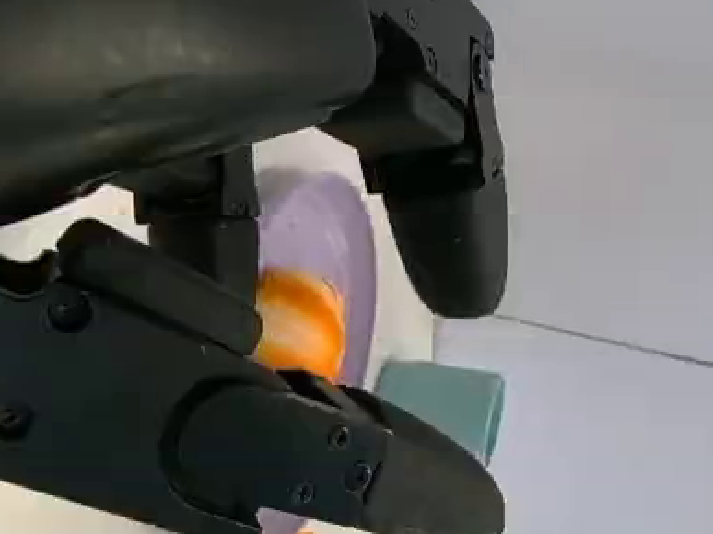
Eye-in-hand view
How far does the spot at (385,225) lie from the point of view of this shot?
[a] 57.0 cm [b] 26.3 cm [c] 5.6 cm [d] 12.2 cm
a

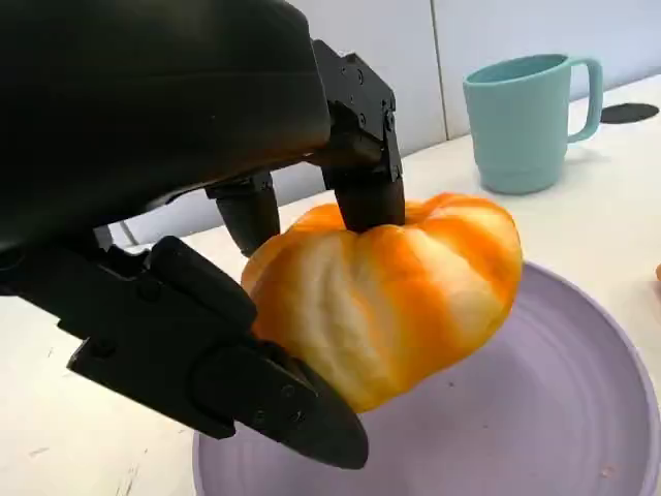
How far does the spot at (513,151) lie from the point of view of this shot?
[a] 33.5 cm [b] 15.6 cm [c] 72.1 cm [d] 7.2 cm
a

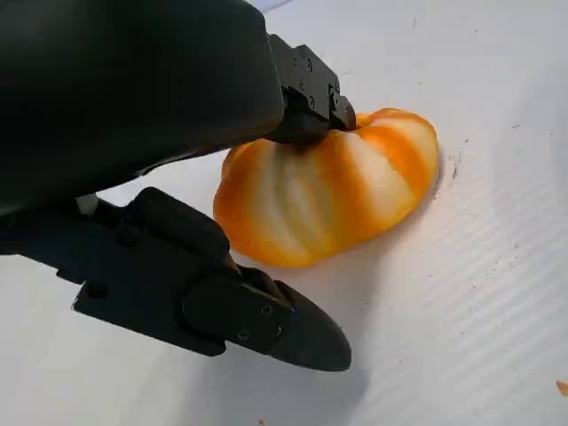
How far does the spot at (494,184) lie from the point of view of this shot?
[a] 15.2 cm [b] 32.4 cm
a

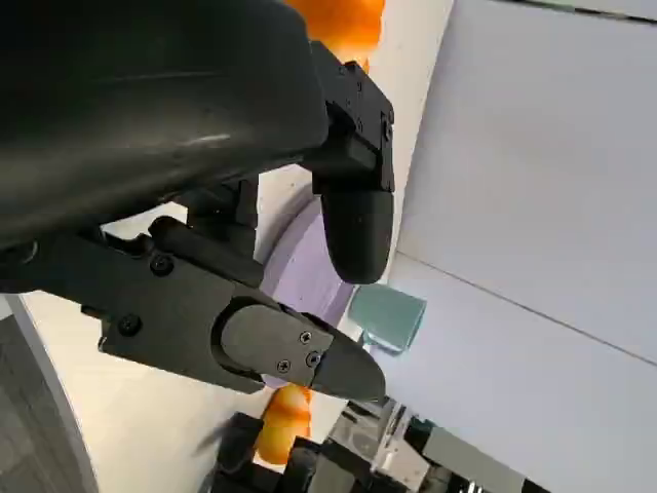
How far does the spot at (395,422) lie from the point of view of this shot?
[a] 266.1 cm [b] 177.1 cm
b

